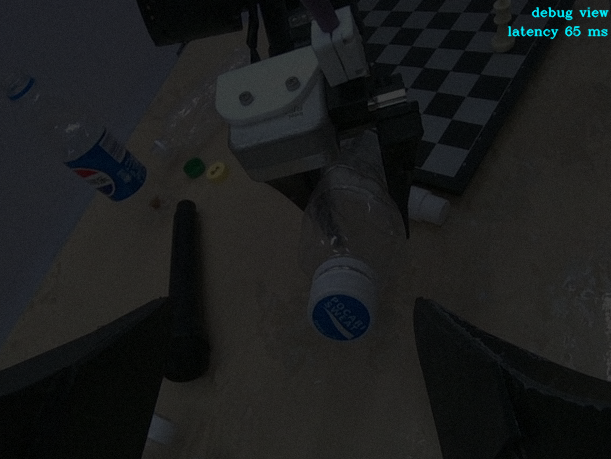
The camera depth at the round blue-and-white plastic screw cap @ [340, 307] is 17.2 centimetres.
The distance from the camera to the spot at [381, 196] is 22.2 centimetres.
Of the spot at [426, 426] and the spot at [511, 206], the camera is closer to the spot at [426, 426].
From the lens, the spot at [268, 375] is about 38.7 centimetres away.
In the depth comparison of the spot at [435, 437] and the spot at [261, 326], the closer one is the spot at [435, 437].
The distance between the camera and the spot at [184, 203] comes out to 53.6 centimetres.
